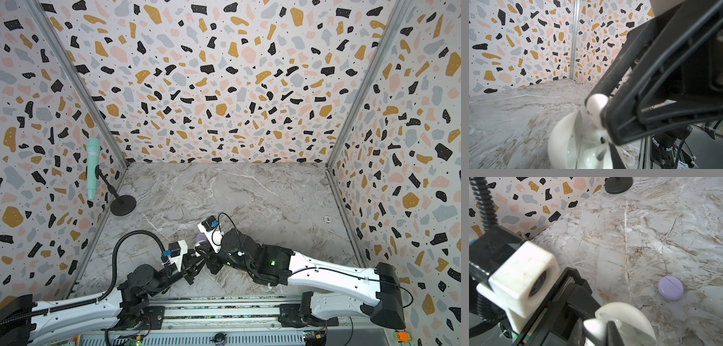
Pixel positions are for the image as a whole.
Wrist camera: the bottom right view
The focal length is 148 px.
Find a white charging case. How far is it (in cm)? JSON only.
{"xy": [629, 318], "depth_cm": 11.1}
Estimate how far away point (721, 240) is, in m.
0.360
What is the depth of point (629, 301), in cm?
34.4
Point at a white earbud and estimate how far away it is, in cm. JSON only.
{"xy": [593, 331], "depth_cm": 8.4}
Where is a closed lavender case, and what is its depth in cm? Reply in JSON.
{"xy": [670, 288], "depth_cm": 31.5}
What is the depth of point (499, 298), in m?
0.085
